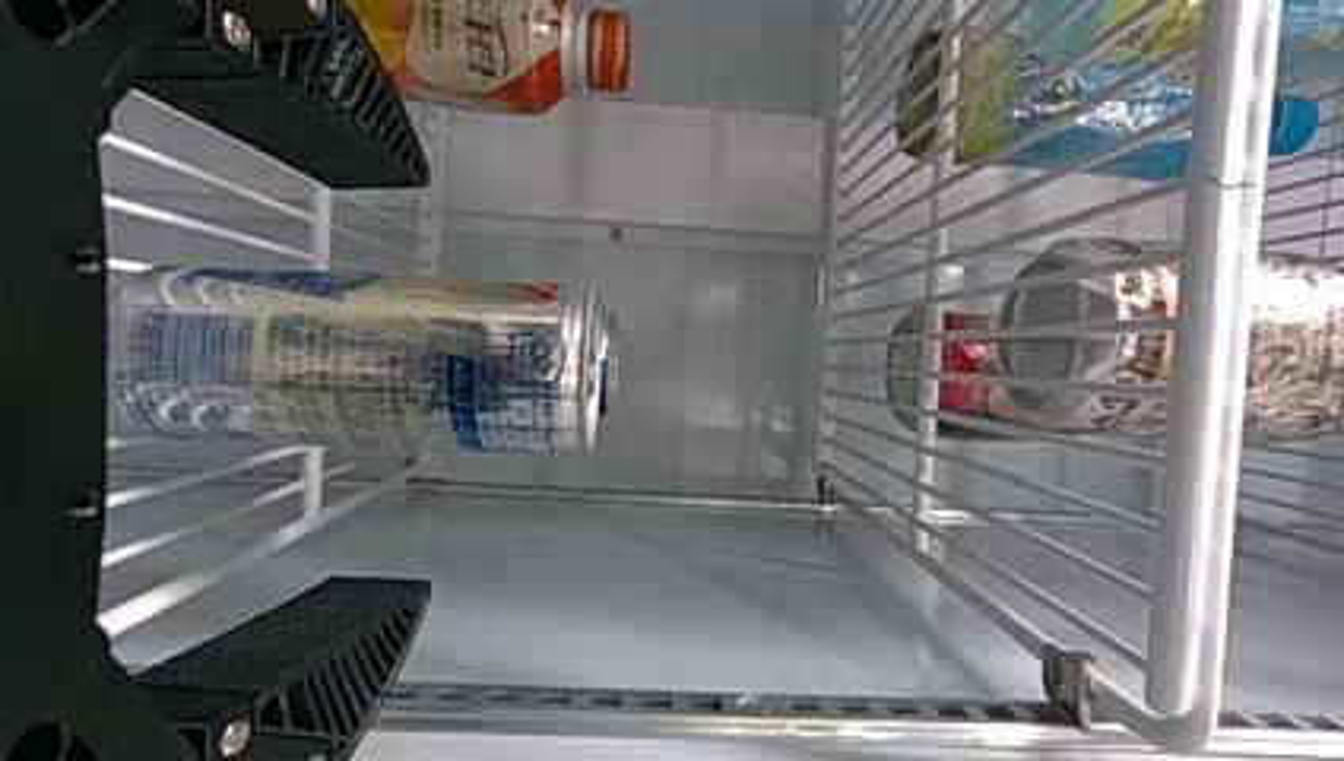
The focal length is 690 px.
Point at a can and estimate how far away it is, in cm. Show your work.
Location: (407, 366)
Edge pixels: (357, 446), (365, 278)
Size in pixels = sqrt((365 - 357)**2 + (446 - 278)**2) = 168 px
Actual size ~ 4.9 cm
Distance = focal length * actual size / size in pixels = 690 * 4.9 / 168 = 20.1 cm
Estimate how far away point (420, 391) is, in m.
0.190
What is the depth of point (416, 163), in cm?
18.3
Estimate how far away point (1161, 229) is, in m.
0.499
